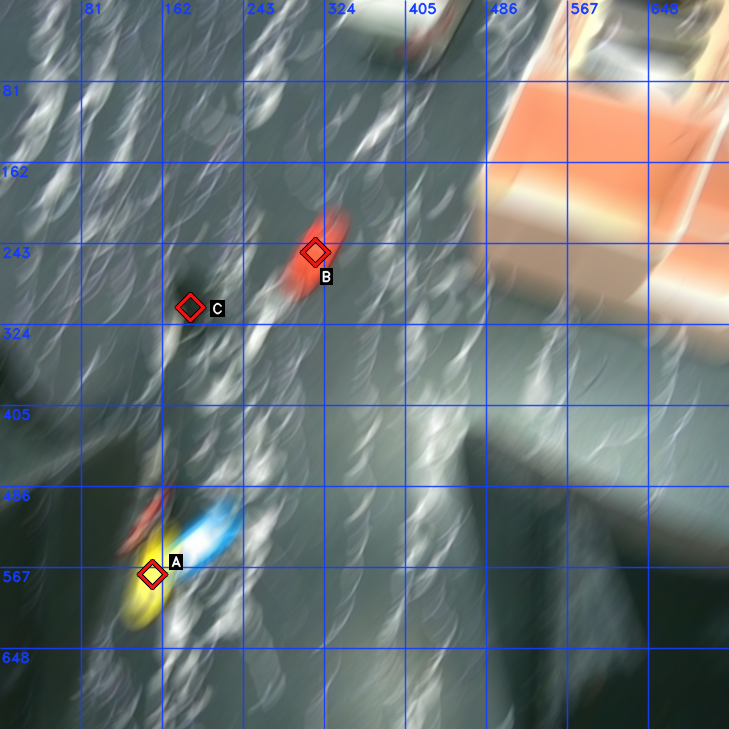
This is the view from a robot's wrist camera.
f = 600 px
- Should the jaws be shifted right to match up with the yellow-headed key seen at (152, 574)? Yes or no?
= no
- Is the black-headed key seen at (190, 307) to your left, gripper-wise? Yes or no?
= yes
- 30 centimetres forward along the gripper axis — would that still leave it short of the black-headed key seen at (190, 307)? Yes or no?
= no
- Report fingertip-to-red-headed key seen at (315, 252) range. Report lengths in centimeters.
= 22.6
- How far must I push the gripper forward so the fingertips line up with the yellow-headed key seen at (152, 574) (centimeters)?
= 4.4
